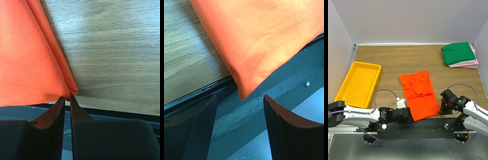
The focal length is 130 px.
Input: What's the distance from my viewpoint to the spot at pixel (3, 123)?
Output: 1.3 in.
Input: What depth does the camera see the spot at pixel (143, 73) at?
Output: 4.7 in.
Input: How far is the spot at pixel (79, 106) away from the wood table @ (125, 50)?
Output: 2.3 in.
Input: depth from camera for the wood table @ (125, 50)
Output: 4.3 in.
Input: Depth-wise, which is further back, the spot at pixel (93, 77) or the spot at pixel (79, 106)?
Output: The spot at pixel (93, 77).
